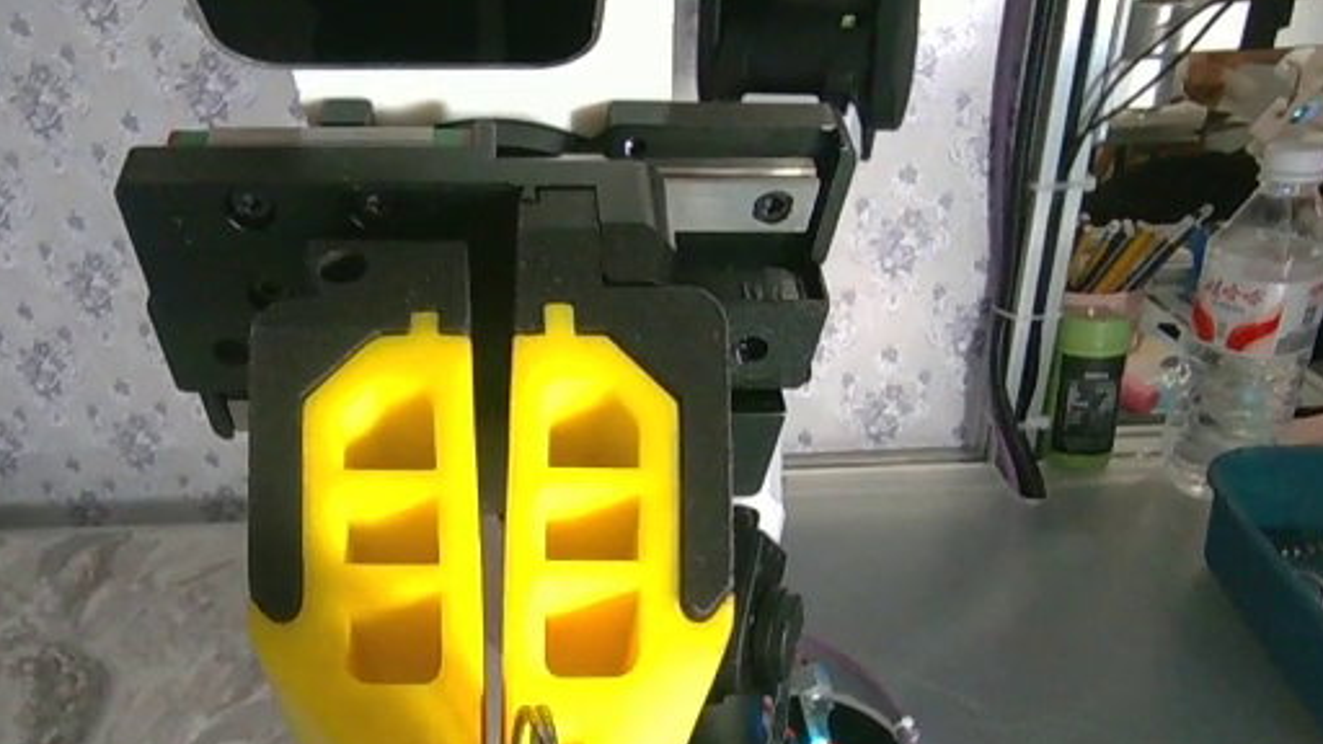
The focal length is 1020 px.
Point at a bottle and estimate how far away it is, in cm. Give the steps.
Position in the image: (1272, 259)
Opposite edges: (1206, 495), (1306, 143)
Size in the image = √((1306 - 1206)² + (495 - 143)²) = 366 px
Real size ≈ 21.4 cm
Distance from the camera = focal length · real size / size in the image = 1020 · 21.4 / 366 = 59.6 cm
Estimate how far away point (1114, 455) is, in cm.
74.2
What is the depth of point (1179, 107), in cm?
67.5
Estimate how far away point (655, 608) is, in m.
0.11
